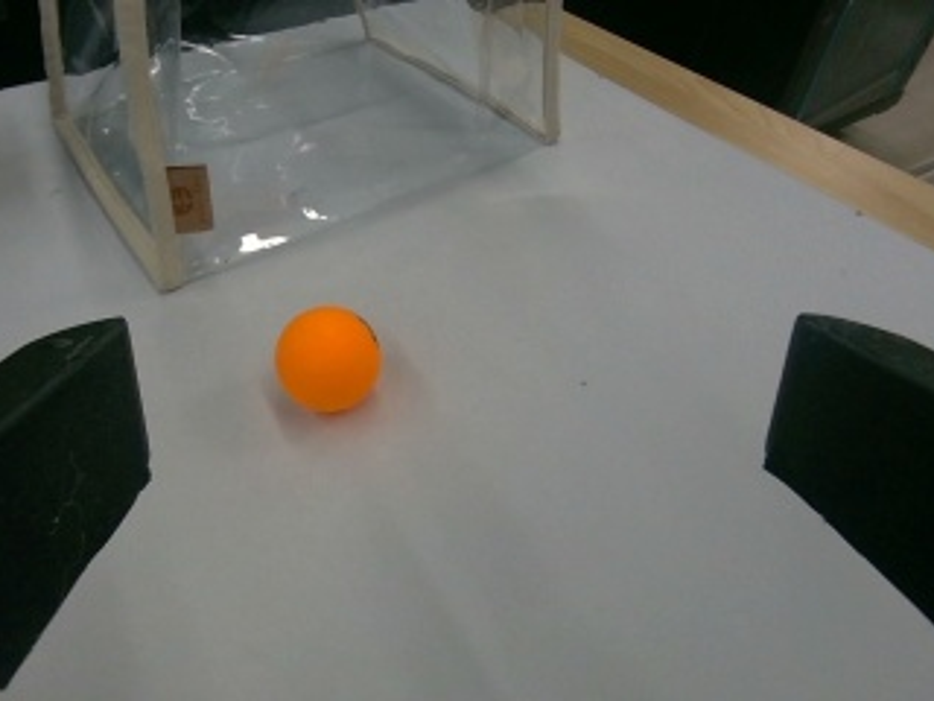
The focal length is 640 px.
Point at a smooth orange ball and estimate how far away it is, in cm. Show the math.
Location: (328, 354)
Edge pixels: (275, 360), (380, 360)
Apparent size = 380 - 275 = 105 px
True size ~ 3.9 cm
Distance from the camera = focal length * true size / apparent size = 640 * 3.9 / 105 = 23.8 cm
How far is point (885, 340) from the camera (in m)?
0.078
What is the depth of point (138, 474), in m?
0.086
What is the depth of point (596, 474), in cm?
23.0
